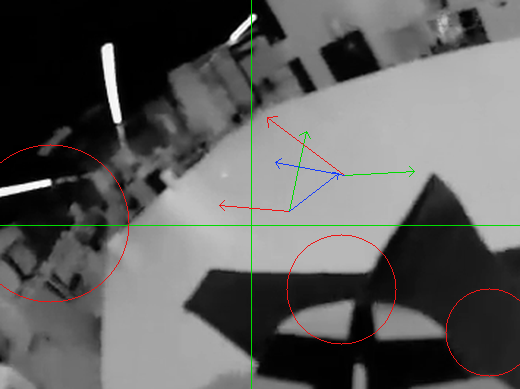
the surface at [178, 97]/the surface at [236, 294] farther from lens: The surface at [178, 97].
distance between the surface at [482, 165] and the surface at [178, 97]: 602.6 cm.
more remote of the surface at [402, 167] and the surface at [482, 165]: The surface at [402, 167].
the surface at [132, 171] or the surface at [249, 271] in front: The surface at [249, 271].
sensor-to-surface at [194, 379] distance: 32.6 cm.
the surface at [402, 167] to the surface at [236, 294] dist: 30.4 cm.
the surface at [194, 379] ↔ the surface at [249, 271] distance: 18.2 cm.
